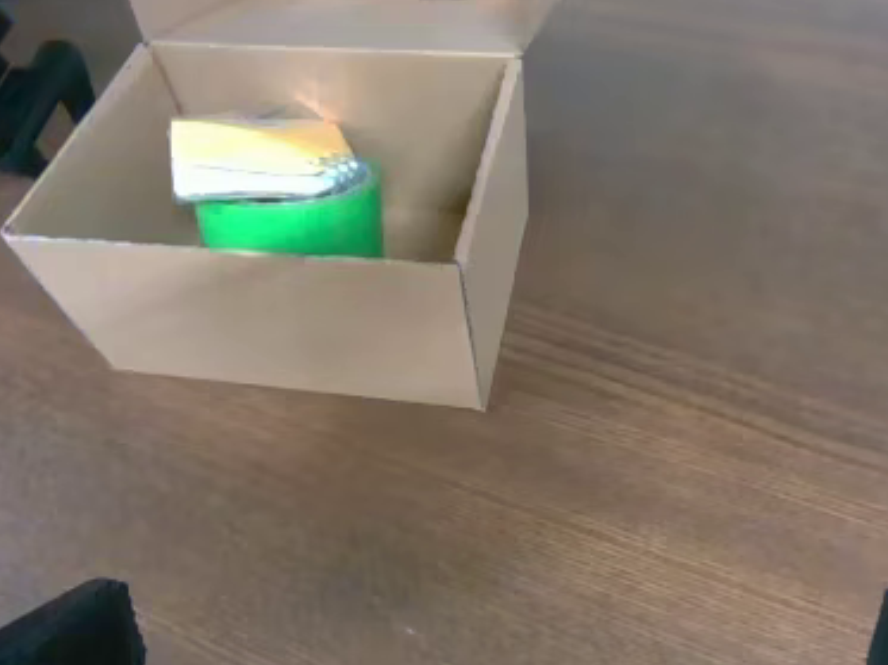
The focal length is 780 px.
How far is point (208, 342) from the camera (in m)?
0.354
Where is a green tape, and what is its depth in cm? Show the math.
Pixel: (332, 222)
Edges: (199, 219), (379, 210)
Size in the image = √((379 − 199)² + (219 − 210)²) = 180 px
Actual size ≈ 8.2 cm
Depth = focal length × actual size ÷ size in the image = 780 × 8.2 ÷ 180 = 35.5 cm
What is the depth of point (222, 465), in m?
0.352
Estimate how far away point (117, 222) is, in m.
0.367
